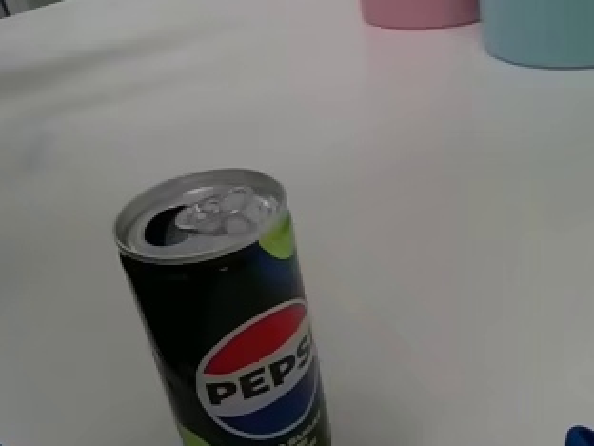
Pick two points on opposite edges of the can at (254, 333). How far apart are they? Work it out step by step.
Actual span ≈ 4.8 cm
Endpoints: (154, 352), (309, 323)
Span in the image = sqrt((309 - 154)^2 + (352 - 323)^2) = 158 px
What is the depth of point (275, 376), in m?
0.227
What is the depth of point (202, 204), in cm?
22.7
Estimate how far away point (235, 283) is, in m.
0.207
